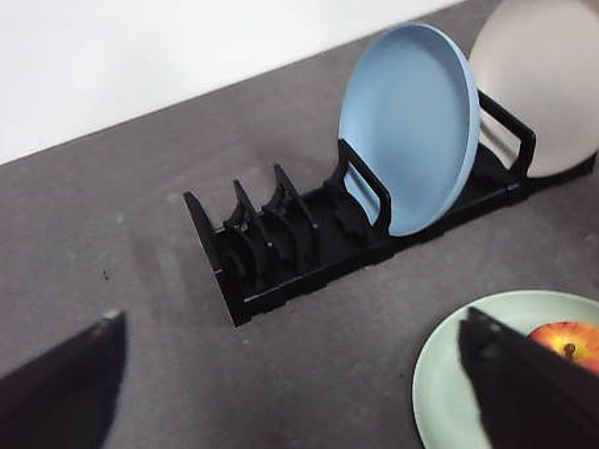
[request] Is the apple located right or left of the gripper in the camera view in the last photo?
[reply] right
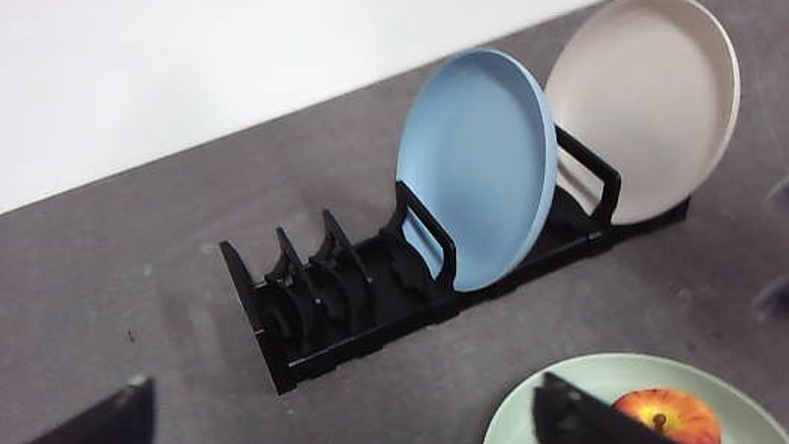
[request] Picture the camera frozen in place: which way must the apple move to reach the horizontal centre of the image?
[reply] left
